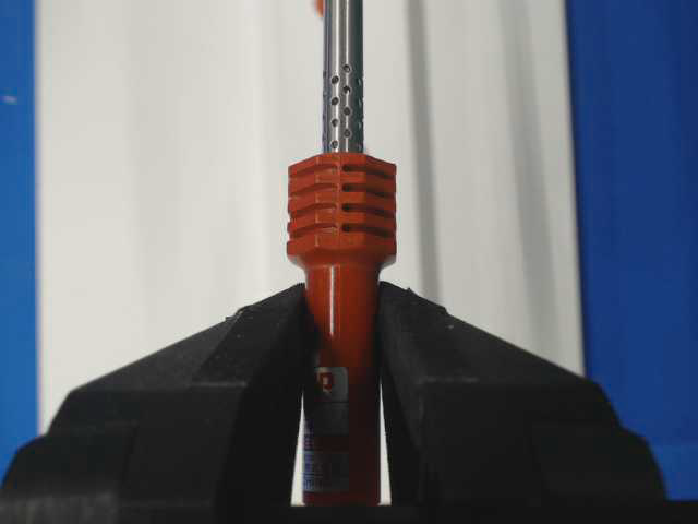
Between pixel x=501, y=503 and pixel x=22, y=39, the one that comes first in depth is pixel x=501, y=503.
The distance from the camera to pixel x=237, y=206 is thirty centimetres.
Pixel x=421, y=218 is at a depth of thirty centimetres.
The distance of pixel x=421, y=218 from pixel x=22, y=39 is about eighteen centimetres.
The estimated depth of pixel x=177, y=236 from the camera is twenty-nine centimetres.
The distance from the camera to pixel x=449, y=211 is thirty-one centimetres.
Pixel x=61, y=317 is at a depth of twenty-eight centimetres.
